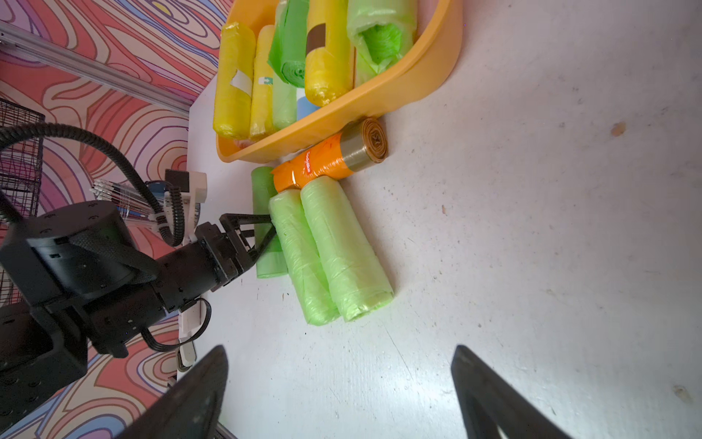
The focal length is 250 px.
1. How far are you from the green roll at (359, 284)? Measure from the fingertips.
approx. 4.9 in
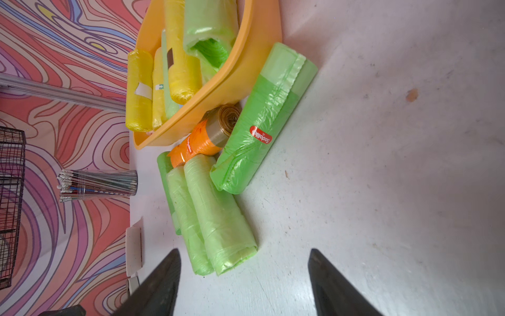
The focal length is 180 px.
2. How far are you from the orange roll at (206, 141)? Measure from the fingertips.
approx. 6.5 in
